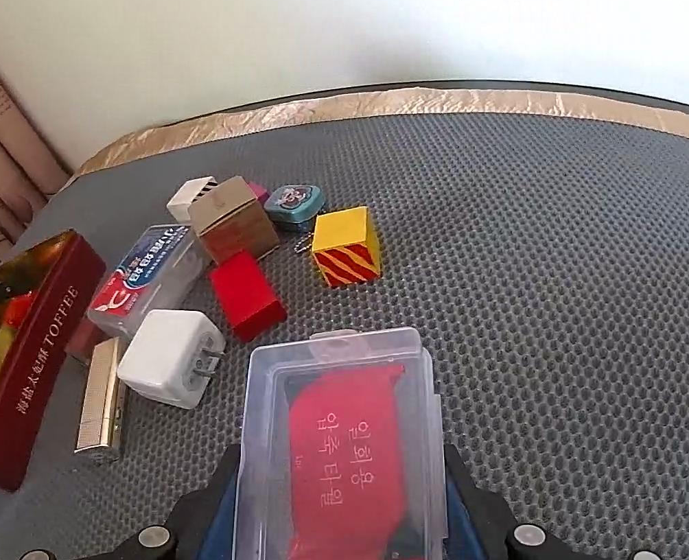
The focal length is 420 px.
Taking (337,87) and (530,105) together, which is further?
(337,87)

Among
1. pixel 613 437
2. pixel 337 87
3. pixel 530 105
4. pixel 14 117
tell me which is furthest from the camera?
pixel 14 117

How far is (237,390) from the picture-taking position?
201mm

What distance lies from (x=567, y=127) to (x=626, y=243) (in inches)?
4.80

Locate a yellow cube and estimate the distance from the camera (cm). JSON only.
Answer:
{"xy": [348, 248], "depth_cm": 21.0}

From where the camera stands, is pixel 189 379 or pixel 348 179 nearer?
pixel 189 379

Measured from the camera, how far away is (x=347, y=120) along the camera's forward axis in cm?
36.5

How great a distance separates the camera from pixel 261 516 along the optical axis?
90 mm

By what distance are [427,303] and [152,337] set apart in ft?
0.478

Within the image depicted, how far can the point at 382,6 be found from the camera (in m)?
0.345

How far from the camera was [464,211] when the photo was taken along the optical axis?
0.760 ft

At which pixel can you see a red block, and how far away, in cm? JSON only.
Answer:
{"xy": [246, 296], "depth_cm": 22.7}

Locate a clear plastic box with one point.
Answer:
(341, 464)

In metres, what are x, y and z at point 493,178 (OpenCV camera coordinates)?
(0.091, -0.065, 0.246)

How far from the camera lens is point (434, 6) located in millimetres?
325

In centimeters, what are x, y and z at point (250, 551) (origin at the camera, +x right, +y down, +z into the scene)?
(-2.4, 6.5, 8.6)

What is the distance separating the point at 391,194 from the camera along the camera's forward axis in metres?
0.263

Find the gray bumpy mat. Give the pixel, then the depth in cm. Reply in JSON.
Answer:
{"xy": [619, 327], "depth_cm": 15.4}

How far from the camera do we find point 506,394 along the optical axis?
0.152 m

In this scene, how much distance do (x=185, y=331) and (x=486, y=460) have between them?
155 millimetres

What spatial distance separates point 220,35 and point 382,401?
1.625ft

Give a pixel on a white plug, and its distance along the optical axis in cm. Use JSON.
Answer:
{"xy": [171, 357], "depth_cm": 19.7}
